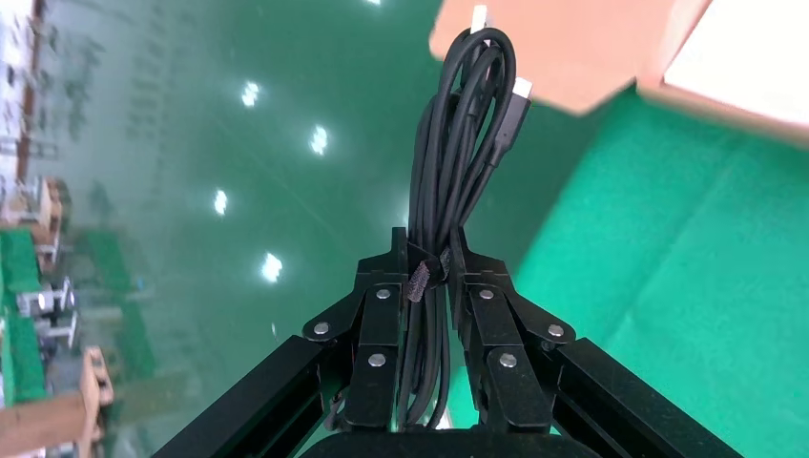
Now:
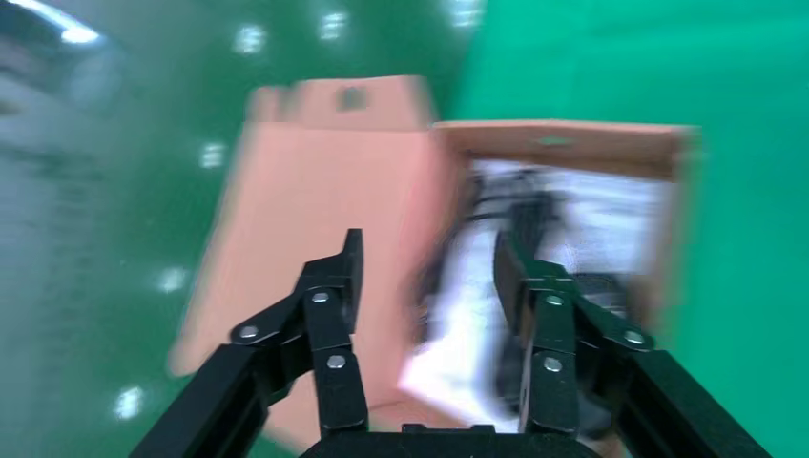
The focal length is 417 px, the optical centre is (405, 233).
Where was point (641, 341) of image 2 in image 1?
on the gripper
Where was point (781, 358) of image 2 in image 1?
out of view
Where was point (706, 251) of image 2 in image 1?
out of view
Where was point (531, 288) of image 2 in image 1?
on the gripper
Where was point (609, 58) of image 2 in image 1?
out of view
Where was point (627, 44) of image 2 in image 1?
out of view
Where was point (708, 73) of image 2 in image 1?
out of view
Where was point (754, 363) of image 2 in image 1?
out of view
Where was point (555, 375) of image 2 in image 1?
on the gripper
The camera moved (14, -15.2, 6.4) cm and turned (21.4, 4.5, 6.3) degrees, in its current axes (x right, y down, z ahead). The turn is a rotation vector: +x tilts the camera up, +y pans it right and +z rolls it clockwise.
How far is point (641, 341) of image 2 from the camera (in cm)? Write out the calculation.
Same point in image 1: it moves with the camera, so can't triangulate
Depth by eye: about 10.3 cm
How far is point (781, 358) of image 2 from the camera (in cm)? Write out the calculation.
Same point in image 1: out of view, so can't triangulate
Depth by eye: about 24.6 cm
